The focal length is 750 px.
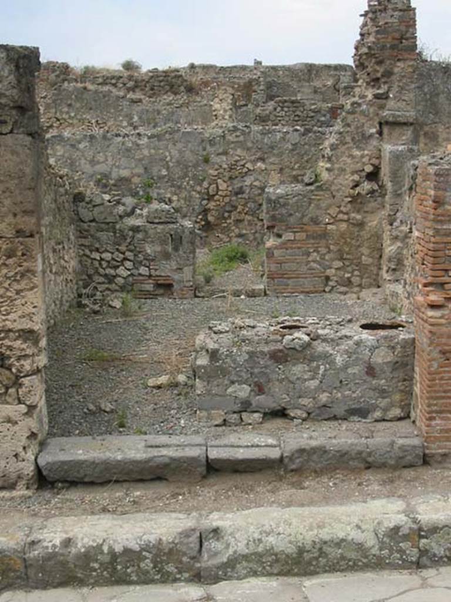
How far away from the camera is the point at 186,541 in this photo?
436 cm

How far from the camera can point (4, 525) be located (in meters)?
4.53

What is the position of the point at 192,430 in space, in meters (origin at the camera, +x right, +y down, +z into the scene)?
(-0.24, 0.92, 5.33)

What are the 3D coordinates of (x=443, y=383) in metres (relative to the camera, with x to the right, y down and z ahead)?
(1.45, 0.55, 5.00)

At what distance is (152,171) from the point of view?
46.2 feet

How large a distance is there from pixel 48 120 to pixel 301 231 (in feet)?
39.2

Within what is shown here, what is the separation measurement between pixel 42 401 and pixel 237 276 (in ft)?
21.7

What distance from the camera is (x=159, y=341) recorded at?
697 centimetres

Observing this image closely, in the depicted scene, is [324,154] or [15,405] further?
[324,154]

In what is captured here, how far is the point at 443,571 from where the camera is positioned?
439 centimetres

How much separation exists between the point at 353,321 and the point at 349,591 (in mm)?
2253

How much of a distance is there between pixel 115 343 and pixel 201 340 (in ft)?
5.61

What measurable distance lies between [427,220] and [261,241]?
899 cm

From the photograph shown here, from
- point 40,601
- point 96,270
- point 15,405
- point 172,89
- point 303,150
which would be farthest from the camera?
point 172,89

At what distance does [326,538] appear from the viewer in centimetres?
436

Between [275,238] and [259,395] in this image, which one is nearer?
[259,395]

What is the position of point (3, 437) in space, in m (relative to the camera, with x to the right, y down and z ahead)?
(-1.45, 0.89, 4.90)

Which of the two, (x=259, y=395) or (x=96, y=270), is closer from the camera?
(x=259, y=395)

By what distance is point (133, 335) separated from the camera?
721cm

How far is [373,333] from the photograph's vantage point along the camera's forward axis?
17.9 ft

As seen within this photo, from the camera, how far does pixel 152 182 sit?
556 inches

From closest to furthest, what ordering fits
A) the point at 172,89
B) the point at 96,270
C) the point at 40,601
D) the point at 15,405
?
the point at 40,601
the point at 15,405
the point at 96,270
the point at 172,89

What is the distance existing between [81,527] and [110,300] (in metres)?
4.59
